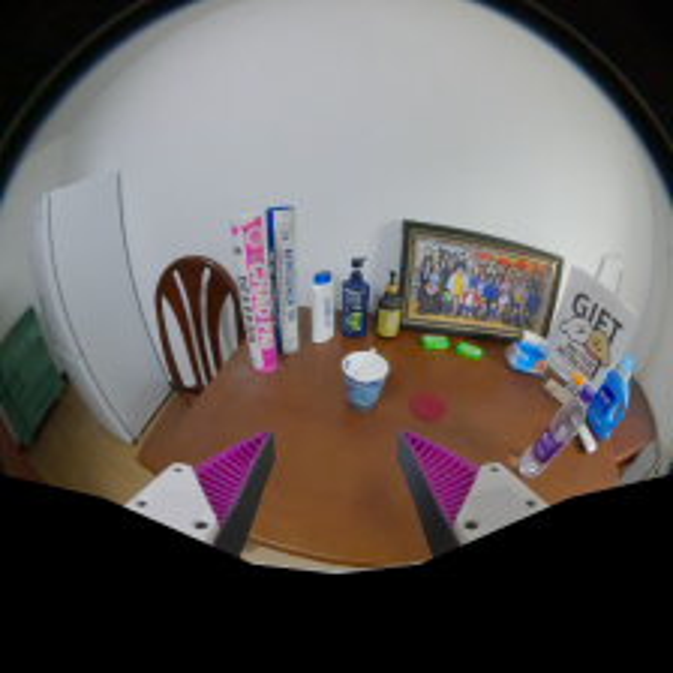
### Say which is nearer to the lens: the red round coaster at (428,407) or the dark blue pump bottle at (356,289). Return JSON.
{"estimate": "red round coaster"}

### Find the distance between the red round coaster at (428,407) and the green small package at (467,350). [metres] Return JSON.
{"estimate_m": 0.26}

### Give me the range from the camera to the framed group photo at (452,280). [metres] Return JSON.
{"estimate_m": 0.76}

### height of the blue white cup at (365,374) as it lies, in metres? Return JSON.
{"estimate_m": 0.11}

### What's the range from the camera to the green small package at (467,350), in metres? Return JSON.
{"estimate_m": 0.72}

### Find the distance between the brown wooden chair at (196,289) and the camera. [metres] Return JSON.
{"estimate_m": 0.85}

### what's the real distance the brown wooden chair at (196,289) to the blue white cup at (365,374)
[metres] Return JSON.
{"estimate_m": 0.68}

